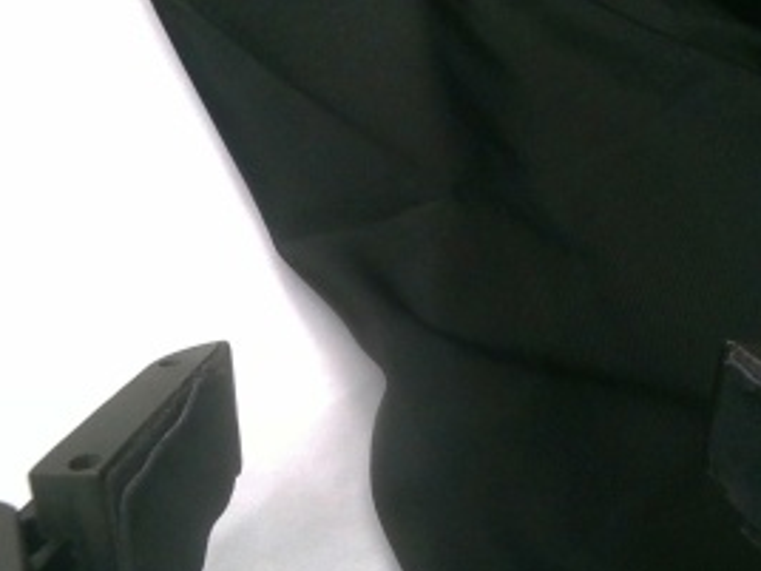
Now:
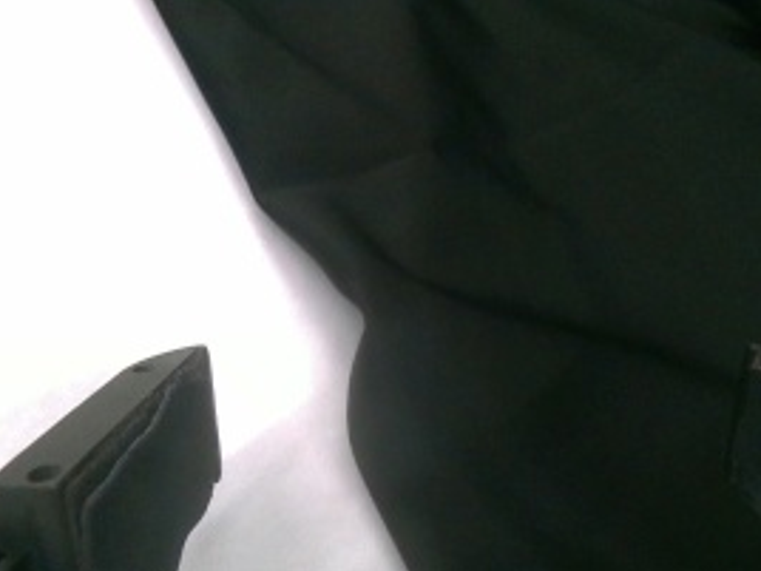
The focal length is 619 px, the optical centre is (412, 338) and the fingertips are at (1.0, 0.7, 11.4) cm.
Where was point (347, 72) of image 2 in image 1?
[365, 117]
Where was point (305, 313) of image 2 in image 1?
[327, 368]
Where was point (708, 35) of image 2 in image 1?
[734, 61]
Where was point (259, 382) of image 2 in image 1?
[281, 432]
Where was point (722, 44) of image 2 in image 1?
[749, 69]
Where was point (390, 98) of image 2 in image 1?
[407, 142]
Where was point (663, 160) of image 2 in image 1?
[686, 193]
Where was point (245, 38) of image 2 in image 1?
[263, 84]
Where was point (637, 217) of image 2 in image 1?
[660, 253]
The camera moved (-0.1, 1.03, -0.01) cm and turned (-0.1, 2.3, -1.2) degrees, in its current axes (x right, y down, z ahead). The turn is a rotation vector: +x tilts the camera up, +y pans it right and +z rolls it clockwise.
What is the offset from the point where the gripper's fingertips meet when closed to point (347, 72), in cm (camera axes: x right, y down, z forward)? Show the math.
Match in image 1: (365, 117)
Lens distortion: small
Without the rotation = (365, 117) rotated by (0.1, -2.3, 1.2) degrees = (345, 114)
Shift in y = 114 - 72 = 42 px
Pixels from centre = 114 - 338 = -224 px
Depth = (focal length × move down - pixels from centre × move ahead) / shift = (619 × 1.03 - (-224) × (-0.01)) / 42 = (637.57 - 2.24) / 42 = 635.33 / 42 = 15.1 cm
Right of the camera = (x - centre x) × depth / focal length = (347 - 412) × 15.1 / 619 = -1.6 cm
Down from the camera = (y - centre y) × depth / focal length = (72 - 338) × 15.1 / 619 = -6.5 cm
Offset = (right, down, depth) - fingertips = (-1.6, -6.5, 15.1) - (1.0, 0.7, 11.4) = (-2.6, -7.2, 3.7) cm
If I closed now, would that point be between the fingertips? no
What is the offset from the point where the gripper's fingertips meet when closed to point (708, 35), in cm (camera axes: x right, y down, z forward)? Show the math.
Match in image 1: (734, 61)
Lens distortion: small
Without the rotation = (734, 61) rotated by (0.1, -2.3, 1.2) degrees = (709, 72)
Shift in y = 72 - 35 = 37 px
Pixels from centre = 72 - 338 = -266 px
Depth = (focal length × move down - pixels from centre × move ahead) / shift = (619 × 1.03 - (-266) × (-0.01)) / 37 = (637.57 - 2.66) / 37 = 634.91 / 37 = 17.2 cm
Right of the camera = (x - centre x) × depth / focal length = (708 - 412) × 17.2 / 619 = 8.2 cm
Down from the camera = (y - centre y) × depth / focal length = (35 - 338) × 17.2 / 619 = -8.4 cm
Offset = (right, down, depth) - fingertips = (8.2, -8.4, 17.2) - (1.0, 0.7, 11.4) = (7.2, -9.1, 5.8) cm
If I closed now, would that point be between the fingertips? no
